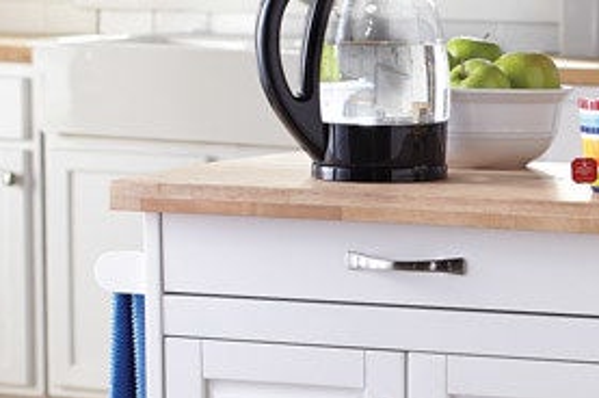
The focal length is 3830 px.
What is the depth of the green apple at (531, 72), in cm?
438.6
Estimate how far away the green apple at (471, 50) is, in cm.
446.7
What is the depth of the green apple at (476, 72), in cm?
436.2
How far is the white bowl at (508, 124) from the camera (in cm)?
435.6
